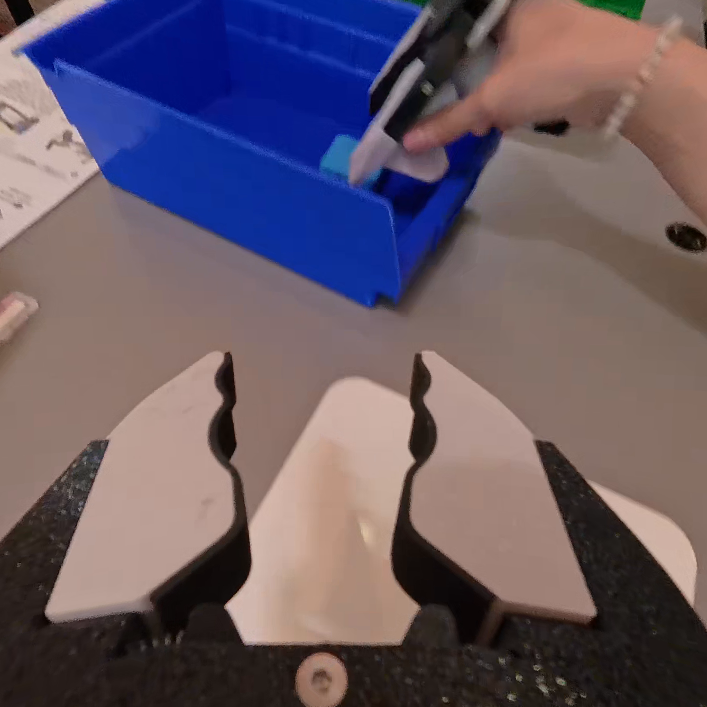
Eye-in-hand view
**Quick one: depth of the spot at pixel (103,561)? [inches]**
2.4 inches

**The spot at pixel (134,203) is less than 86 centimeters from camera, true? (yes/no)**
yes

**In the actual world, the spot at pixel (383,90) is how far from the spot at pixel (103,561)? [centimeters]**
38.6 centimeters

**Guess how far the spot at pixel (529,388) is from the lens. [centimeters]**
29.8 centimeters

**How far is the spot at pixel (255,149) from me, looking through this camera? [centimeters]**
24.9 centimeters

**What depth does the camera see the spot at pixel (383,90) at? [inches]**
14.1 inches

